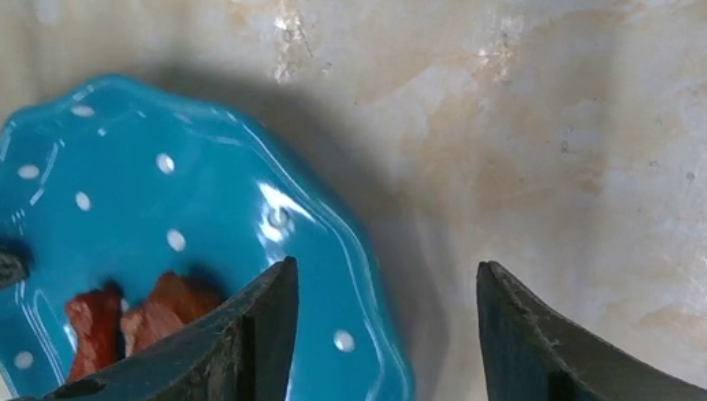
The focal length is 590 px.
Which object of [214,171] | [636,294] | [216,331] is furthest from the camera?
[214,171]

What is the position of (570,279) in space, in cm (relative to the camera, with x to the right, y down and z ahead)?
(6.8, 2.5, 17.9)

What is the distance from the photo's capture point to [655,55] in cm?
15.2

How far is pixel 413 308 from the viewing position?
0.673 ft

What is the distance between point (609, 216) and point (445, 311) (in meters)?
0.06

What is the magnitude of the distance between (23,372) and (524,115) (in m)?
0.24

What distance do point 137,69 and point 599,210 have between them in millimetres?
170

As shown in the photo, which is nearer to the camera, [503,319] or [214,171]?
[503,319]

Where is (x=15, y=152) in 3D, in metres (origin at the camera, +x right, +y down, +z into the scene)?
(-0.126, -0.018, 0.231)

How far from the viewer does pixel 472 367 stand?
0.20 m

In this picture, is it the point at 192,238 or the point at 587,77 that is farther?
the point at 192,238

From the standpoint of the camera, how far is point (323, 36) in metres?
0.19

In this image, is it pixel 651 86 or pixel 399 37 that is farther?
pixel 399 37

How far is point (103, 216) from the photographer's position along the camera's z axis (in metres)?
0.24

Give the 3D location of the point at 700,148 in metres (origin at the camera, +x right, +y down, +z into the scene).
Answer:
(0.095, -0.014, 0.153)

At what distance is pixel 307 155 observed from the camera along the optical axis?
0.20 metres

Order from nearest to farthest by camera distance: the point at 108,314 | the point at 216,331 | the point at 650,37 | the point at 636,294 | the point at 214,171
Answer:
the point at 216,331
the point at 650,37
the point at 636,294
the point at 214,171
the point at 108,314

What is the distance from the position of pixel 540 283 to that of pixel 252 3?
131 mm

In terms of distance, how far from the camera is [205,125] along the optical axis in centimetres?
20.2

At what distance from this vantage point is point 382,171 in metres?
0.20

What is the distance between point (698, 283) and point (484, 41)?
3.70 inches

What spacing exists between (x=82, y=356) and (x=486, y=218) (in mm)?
169

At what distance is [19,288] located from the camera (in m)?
0.27
